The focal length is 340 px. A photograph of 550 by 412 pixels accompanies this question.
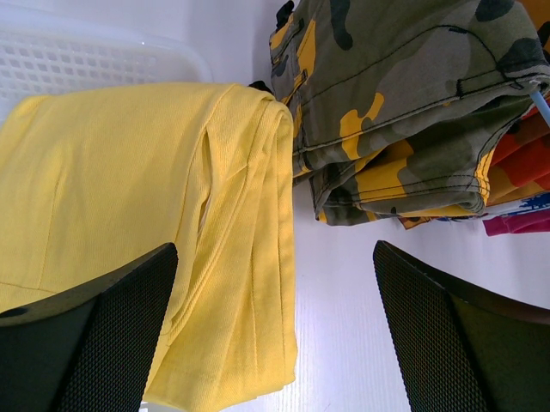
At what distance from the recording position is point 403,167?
0.244 m

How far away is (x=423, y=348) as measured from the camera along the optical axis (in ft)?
0.323

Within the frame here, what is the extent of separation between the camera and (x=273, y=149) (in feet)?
0.919

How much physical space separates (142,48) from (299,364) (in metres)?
0.362

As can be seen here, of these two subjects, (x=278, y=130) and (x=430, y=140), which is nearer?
(x=430, y=140)

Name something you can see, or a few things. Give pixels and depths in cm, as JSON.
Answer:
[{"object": "white basket", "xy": [87, 60], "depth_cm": 28.4}, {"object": "yellow trousers", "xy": [130, 197], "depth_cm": 25.7}]

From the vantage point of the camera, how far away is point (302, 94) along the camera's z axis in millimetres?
314

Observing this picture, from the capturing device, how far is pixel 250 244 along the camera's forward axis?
26.3 cm

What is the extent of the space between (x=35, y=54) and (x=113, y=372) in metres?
0.292

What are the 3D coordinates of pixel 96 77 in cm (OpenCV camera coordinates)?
(-16.3, -11.8, 29.9)

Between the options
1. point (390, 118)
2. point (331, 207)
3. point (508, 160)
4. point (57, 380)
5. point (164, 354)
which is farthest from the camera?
point (331, 207)

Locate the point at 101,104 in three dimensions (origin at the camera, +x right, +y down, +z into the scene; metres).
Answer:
(-0.147, -0.087, 0.278)

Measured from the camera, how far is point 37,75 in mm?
290

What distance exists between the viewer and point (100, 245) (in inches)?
10.14

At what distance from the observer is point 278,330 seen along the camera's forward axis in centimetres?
26.0

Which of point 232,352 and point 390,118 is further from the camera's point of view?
point 232,352

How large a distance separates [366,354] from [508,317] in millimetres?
392

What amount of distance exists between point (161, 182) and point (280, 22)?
241mm
